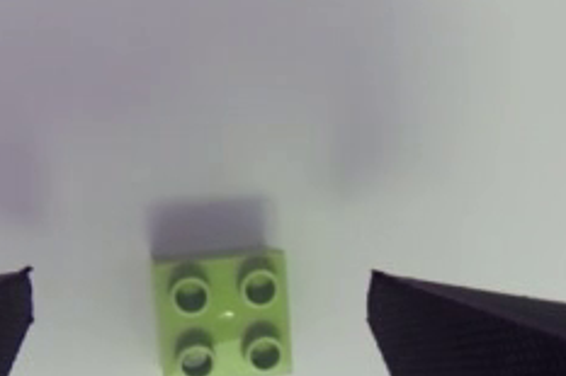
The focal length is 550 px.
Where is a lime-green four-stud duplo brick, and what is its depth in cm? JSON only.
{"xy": [227, 321], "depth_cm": 12.8}
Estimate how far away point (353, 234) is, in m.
0.152
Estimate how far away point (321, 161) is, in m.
0.153
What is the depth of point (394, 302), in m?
0.096
